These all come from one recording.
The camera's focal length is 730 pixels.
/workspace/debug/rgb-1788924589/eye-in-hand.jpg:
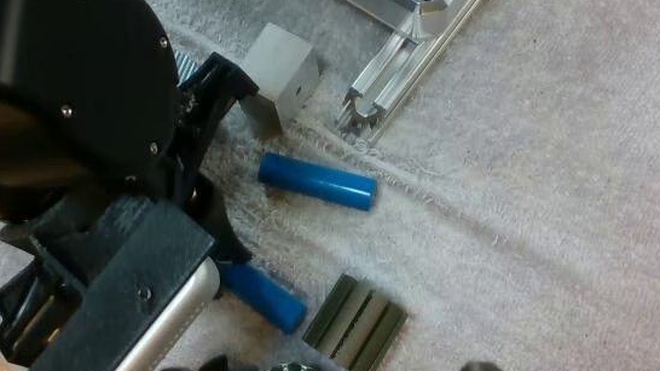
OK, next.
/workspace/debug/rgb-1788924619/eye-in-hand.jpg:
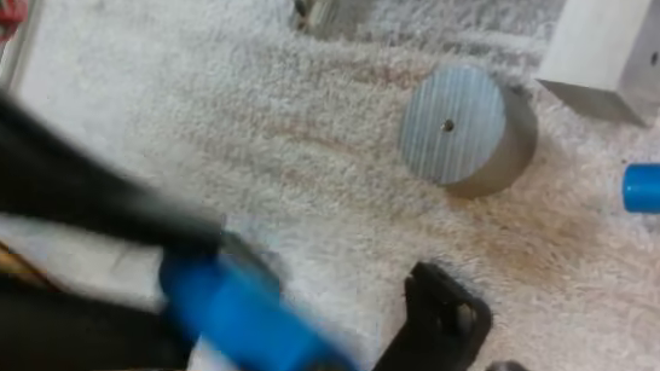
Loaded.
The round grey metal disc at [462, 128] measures 5.6 cm across.
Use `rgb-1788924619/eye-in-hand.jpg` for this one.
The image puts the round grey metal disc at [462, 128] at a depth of 29.8 cm.
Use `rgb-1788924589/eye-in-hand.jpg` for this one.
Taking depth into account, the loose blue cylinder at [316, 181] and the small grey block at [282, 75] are 6.0 cm apart.
